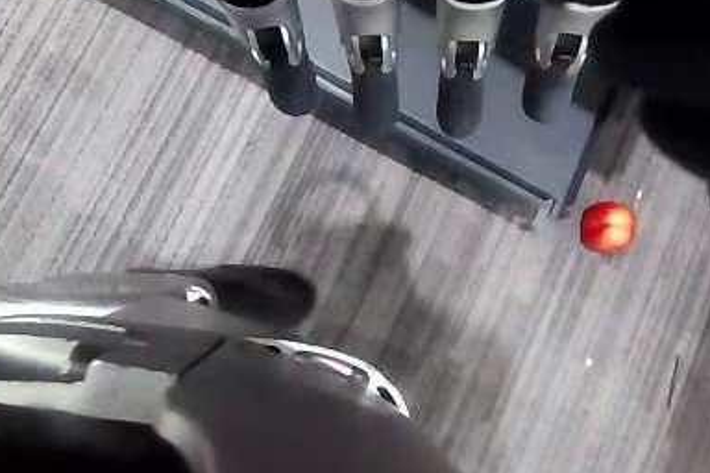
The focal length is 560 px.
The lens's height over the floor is 0.619 m.
